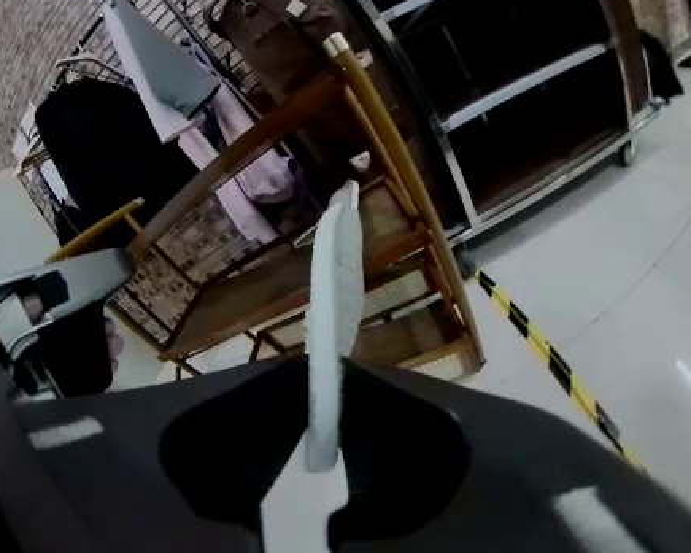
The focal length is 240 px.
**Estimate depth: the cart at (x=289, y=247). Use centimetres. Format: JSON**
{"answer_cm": 62.0}

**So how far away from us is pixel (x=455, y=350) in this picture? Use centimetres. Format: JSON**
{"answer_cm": 46.0}

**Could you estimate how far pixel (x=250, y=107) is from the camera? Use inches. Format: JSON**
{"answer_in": 20.9}

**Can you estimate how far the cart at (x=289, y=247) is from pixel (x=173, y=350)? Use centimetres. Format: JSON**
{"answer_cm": 37.8}

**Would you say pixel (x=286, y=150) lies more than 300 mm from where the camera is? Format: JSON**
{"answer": true}

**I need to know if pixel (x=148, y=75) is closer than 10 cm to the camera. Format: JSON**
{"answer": false}

